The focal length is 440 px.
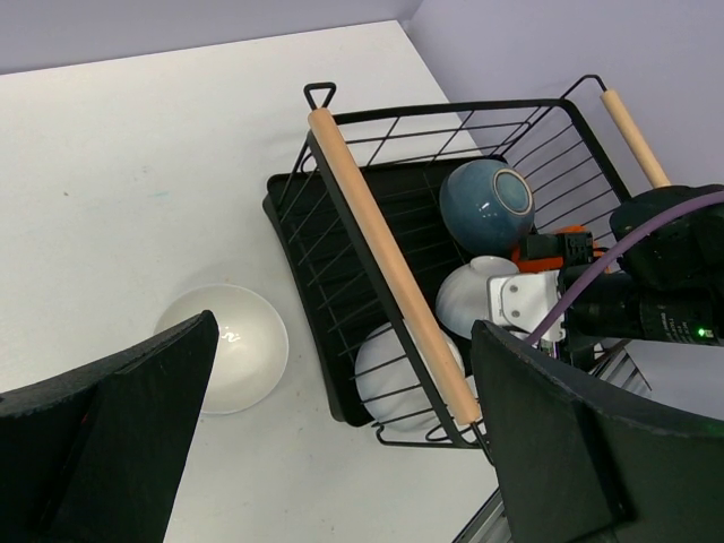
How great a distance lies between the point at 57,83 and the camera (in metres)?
0.480

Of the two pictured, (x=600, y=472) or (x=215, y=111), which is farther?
(x=215, y=111)

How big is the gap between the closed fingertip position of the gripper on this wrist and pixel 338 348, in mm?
350

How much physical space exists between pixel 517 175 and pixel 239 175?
367 millimetres

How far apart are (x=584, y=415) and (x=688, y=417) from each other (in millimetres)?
16

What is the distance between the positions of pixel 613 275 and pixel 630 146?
30.9 centimetres

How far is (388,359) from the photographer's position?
1.427ft

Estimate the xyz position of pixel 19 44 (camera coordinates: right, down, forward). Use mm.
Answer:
(-341, -230, 439)

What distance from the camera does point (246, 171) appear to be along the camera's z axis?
21.76 inches

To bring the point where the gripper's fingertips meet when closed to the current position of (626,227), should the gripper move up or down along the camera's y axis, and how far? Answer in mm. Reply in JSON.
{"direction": "up", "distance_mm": 50}

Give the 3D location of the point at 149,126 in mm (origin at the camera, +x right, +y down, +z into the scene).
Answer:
(-246, -173, 513)

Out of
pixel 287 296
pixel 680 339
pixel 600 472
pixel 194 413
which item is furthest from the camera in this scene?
pixel 287 296

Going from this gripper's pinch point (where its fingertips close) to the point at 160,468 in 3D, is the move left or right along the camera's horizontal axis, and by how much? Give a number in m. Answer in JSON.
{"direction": "left", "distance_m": 0.044}

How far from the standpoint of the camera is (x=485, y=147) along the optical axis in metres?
0.725

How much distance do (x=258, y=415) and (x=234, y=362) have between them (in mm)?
72

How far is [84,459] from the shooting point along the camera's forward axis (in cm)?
7.9

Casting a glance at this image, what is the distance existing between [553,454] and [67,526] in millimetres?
90

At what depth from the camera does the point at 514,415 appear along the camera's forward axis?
107 millimetres

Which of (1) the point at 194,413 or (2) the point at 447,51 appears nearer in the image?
(1) the point at 194,413

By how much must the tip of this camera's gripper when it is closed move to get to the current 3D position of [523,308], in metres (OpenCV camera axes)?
(0.136, 0.009, 0.203)

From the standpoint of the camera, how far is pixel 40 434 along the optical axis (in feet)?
0.223

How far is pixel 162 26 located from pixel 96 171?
19.2cm

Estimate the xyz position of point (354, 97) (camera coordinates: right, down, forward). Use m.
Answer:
(-0.009, -0.269, 0.673)

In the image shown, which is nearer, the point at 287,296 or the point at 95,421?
the point at 95,421

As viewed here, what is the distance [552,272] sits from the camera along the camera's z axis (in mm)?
361

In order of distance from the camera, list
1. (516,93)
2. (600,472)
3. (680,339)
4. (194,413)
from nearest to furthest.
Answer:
(600,472) → (194,413) → (680,339) → (516,93)

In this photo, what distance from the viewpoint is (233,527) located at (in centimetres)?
42.5
